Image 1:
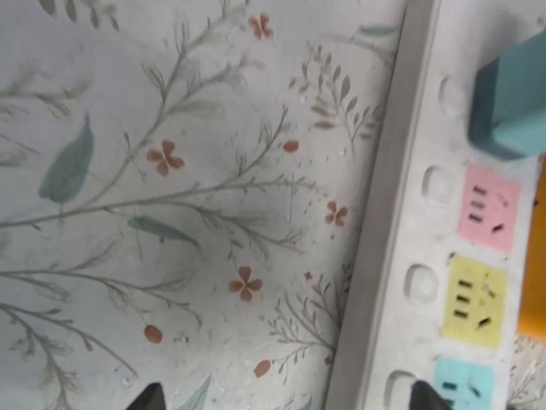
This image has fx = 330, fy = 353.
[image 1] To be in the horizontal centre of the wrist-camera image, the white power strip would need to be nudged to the left.
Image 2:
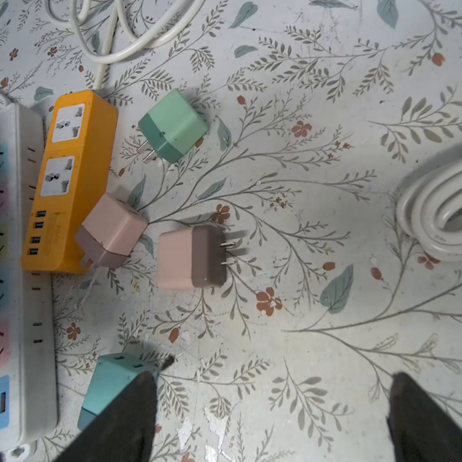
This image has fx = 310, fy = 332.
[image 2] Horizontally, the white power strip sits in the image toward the left.
